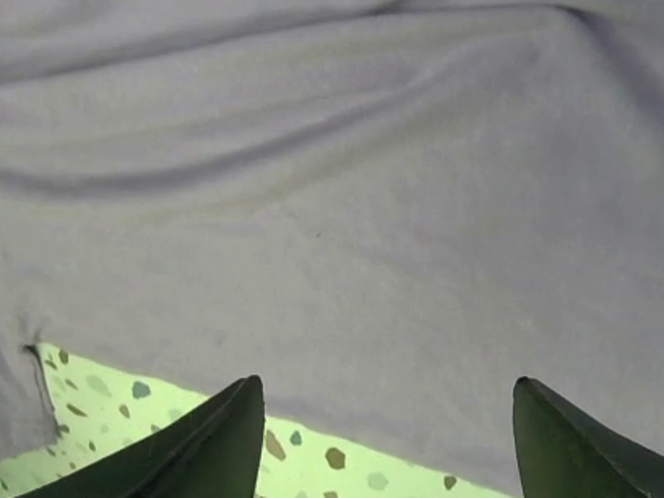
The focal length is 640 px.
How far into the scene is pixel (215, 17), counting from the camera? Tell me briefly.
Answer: Pixel (215, 17) appears at a camera distance of 25.3 cm.
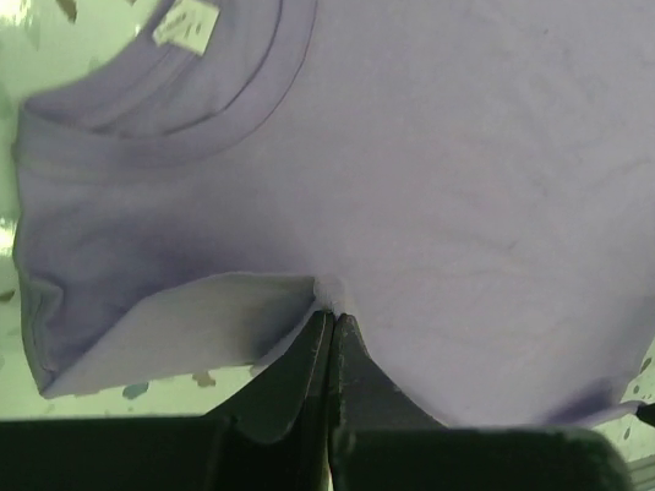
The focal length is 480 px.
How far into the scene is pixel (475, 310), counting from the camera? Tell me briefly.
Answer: Pixel (475, 310) appears at a camera distance of 41.4 cm.
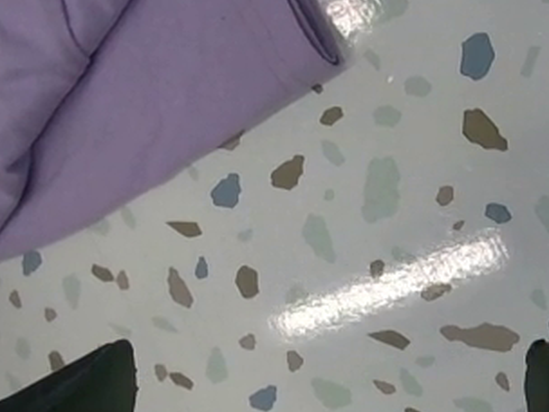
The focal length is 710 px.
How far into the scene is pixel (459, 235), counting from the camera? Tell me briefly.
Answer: Pixel (459, 235) appears at a camera distance of 26.8 cm.
